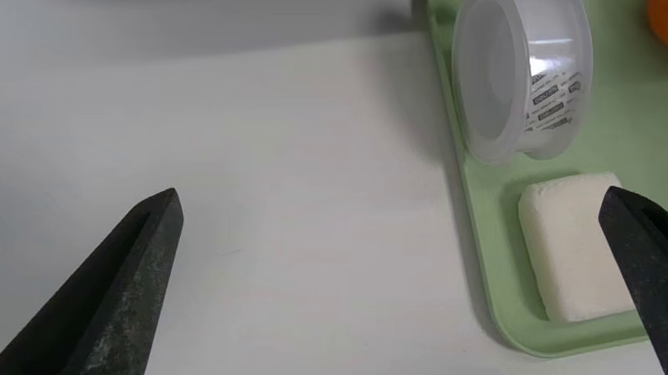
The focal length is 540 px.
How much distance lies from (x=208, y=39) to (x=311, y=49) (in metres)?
0.068

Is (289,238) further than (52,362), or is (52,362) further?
(289,238)

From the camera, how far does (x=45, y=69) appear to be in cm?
35.1

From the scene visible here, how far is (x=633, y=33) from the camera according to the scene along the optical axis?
1.263 feet

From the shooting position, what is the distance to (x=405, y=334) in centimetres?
32.4

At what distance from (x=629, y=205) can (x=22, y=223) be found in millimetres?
328

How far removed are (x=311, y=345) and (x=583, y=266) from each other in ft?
0.544

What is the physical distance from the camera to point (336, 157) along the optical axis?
34.9 centimetres

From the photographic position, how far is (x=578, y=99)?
0.273 metres

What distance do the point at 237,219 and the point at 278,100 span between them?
0.269 ft

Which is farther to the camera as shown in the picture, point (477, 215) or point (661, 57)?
point (661, 57)

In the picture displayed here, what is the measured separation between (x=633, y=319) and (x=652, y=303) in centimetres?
27.1

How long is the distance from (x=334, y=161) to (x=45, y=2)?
8.52 inches

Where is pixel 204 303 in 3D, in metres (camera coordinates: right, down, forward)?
(-0.077, 0.069, 0.321)

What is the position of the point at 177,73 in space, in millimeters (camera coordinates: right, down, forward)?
(-101, -73, 356)

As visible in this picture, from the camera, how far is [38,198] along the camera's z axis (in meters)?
0.330

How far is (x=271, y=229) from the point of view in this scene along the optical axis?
0.335 metres

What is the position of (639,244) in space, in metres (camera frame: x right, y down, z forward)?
(0.061, 0.011, 0.105)

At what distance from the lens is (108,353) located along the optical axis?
3.17 inches

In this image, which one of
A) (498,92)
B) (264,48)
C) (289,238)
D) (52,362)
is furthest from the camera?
(264,48)

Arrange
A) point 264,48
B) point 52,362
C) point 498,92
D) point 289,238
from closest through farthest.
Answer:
1. point 52,362
2. point 498,92
3. point 289,238
4. point 264,48

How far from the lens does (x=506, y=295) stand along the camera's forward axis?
0.331 meters

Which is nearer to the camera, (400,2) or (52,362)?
(52,362)
